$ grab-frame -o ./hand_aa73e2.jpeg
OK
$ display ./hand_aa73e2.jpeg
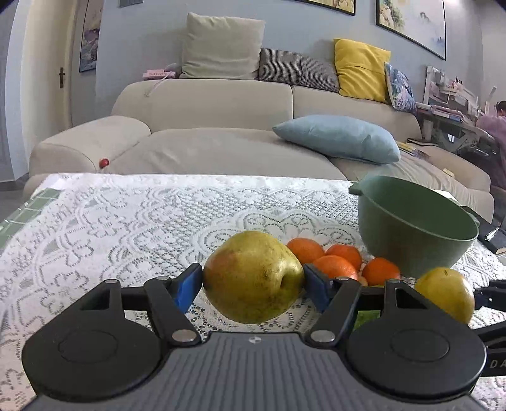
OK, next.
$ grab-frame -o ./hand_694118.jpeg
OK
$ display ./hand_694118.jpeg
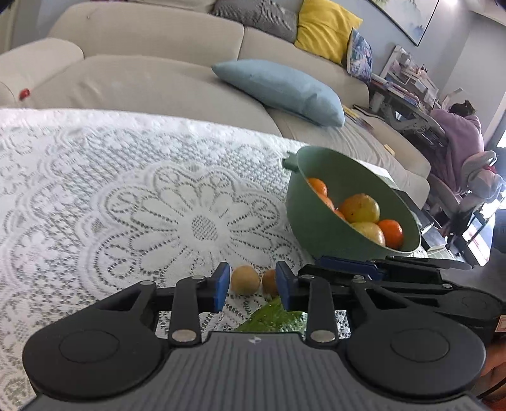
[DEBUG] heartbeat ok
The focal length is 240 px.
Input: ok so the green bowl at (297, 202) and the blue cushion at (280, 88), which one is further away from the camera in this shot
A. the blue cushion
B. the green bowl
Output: A
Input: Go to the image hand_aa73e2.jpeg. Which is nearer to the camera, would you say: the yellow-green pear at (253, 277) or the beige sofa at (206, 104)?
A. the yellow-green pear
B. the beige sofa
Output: A
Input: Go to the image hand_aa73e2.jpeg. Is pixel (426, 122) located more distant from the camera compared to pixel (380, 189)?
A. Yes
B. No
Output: A
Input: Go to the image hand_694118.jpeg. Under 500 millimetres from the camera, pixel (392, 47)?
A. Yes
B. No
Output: B
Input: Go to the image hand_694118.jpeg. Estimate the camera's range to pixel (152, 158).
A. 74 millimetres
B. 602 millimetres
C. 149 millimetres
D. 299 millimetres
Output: D
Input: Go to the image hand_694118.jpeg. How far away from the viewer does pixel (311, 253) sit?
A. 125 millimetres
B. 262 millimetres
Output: B
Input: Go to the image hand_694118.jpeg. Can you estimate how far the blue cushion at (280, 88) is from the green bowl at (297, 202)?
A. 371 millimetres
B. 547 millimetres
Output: B
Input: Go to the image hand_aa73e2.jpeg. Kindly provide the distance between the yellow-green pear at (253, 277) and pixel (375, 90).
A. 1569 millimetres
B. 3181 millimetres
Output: A
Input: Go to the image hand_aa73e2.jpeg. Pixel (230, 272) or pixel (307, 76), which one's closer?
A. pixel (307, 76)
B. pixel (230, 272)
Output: B
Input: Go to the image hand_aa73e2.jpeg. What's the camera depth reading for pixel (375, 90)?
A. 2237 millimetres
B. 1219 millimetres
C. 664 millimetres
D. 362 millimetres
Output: B
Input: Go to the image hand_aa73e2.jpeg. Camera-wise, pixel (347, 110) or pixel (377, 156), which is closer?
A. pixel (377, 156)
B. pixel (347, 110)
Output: A
